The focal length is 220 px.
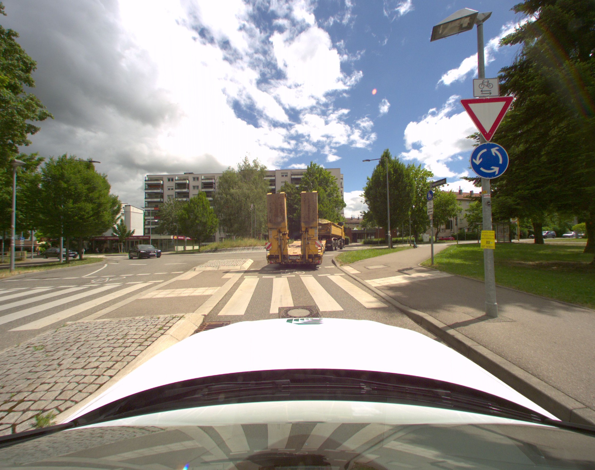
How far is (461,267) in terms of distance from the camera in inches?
312

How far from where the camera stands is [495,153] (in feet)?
12.1

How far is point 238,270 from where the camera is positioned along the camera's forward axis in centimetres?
978

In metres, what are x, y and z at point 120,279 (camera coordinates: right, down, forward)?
(-7.08, 1.78, 8.72)

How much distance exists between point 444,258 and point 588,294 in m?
6.36

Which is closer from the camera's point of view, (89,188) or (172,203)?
(89,188)

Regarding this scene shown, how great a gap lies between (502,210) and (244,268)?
10491 millimetres

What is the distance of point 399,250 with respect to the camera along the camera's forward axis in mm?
18149

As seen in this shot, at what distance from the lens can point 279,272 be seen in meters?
9.61

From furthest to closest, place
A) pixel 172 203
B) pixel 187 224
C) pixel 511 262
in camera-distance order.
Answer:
pixel 172 203
pixel 187 224
pixel 511 262

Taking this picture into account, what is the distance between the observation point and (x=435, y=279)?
257 inches

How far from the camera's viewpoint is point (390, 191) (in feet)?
68.9

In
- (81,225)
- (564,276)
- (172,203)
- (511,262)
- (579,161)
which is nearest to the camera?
(564,276)

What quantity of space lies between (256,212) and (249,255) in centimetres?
2866

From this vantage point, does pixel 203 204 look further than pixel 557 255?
Yes

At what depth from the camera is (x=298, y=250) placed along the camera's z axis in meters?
10.7

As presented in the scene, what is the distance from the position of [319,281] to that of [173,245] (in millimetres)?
50140

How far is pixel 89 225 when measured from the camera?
15.0 metres

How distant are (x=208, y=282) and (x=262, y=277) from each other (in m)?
1.88

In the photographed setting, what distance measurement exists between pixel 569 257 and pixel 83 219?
93.1 feet

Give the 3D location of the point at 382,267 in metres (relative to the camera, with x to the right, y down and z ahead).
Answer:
(3.35, 1.40, 9.25)

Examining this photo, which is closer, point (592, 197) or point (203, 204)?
point (592, 197)

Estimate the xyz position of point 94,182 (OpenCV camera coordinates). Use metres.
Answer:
(-14.19, -3.50, 15.28)
